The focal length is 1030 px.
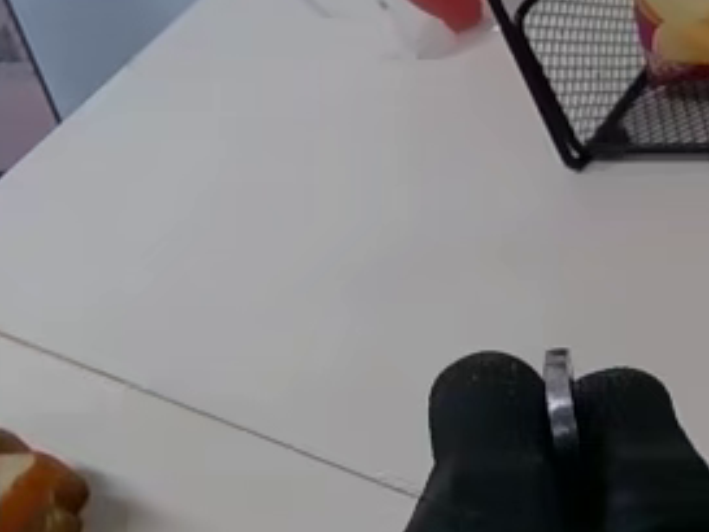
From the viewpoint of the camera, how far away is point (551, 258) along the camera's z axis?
355 millimetres

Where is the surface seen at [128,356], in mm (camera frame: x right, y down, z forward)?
(-99, 41, 460)

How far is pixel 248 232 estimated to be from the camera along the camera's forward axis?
49.1cm

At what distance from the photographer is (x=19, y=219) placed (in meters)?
0.663

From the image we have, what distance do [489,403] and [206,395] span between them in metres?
0.325

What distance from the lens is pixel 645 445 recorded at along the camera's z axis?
3.18 inches

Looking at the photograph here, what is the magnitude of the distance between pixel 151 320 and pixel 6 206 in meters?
0.272

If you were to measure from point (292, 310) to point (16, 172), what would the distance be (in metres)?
0.394

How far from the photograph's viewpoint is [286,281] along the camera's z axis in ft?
1.437

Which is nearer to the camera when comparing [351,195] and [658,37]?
[658,37]

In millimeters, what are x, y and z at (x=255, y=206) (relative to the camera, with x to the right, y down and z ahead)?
(-47, -29, 508)

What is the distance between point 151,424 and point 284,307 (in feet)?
0.232

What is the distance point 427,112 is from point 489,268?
13.8 cm

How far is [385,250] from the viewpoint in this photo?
41.5 cm

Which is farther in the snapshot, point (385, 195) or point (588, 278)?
point (385, 195)

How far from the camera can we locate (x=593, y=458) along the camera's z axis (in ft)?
0.275

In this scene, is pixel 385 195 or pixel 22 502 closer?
pixel 22 502

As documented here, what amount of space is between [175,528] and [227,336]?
0.099 metres

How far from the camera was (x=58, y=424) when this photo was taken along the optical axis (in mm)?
445

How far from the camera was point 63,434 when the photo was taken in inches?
17.20

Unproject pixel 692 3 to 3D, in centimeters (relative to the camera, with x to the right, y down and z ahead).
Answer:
(10.8, -8.4, 32.2)
